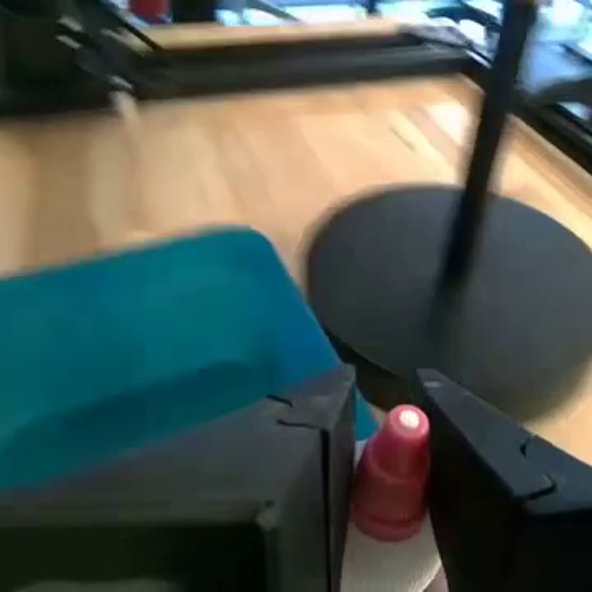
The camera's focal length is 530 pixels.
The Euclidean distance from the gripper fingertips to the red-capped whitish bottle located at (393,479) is 2.7 cm.
